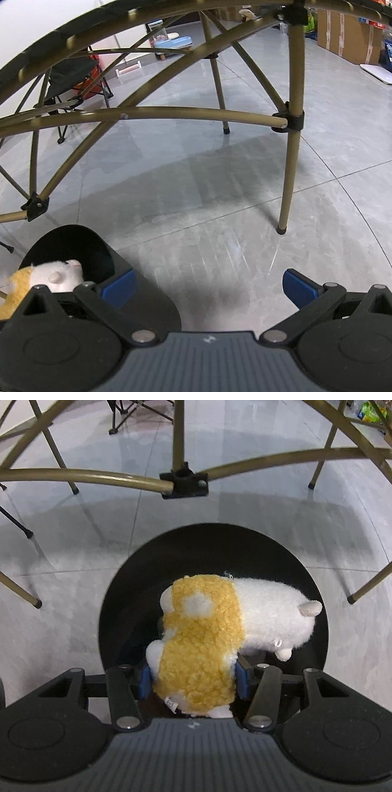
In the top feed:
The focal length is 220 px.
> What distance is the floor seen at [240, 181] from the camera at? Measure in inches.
24.4 inches
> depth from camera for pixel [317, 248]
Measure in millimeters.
451 millimeters
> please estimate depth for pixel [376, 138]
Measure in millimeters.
630 millimeters
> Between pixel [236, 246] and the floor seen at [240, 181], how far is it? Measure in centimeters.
19.8 centimeters
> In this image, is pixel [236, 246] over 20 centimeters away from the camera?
Yes
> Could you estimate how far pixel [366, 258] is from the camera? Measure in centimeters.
40.0 centimeters
